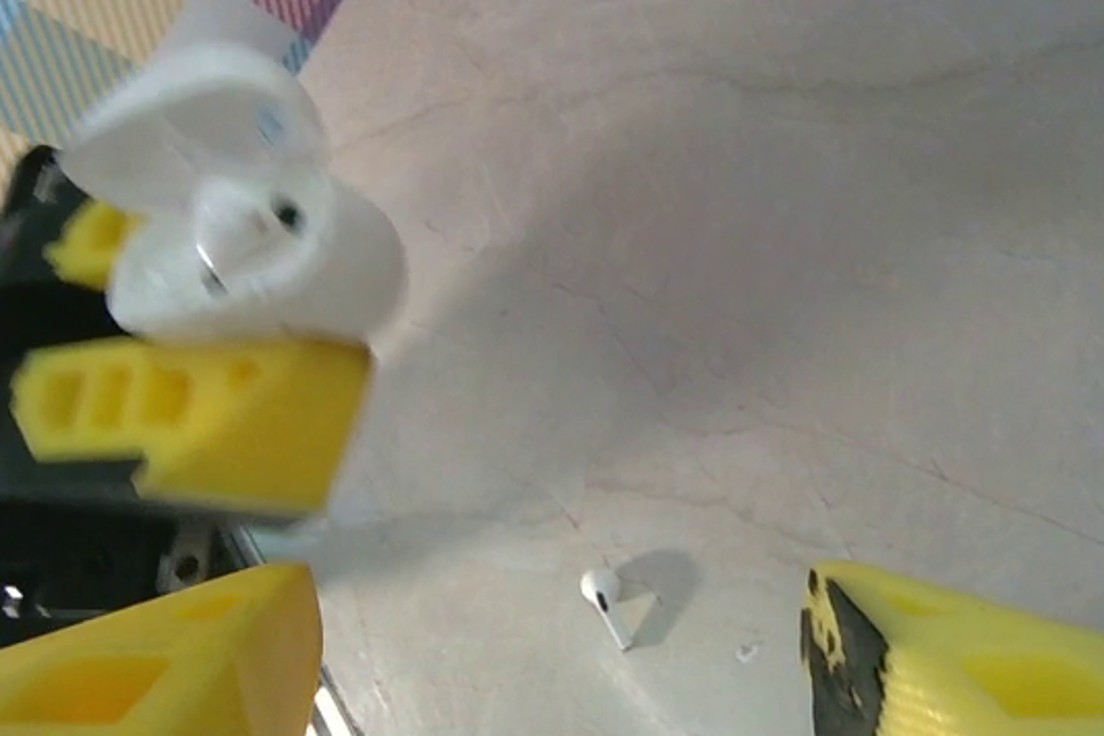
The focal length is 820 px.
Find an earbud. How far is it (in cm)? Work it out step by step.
Location: (599, 585)
Endpoints: (593, 571), (630, 645)
Size in the image = sqrt((630 - 593)^2 + (645 - 571)^2) = 83 px
Actual size ≈ 3.1 cm
Depth = focal length * actual size / size in the image = 820 * 3.1 / 83 = 30.6 cm
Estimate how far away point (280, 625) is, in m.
0.08
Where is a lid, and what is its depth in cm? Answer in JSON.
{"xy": [212, 108], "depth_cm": 11.5}
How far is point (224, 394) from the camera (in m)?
0.13
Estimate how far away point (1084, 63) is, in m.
0.28
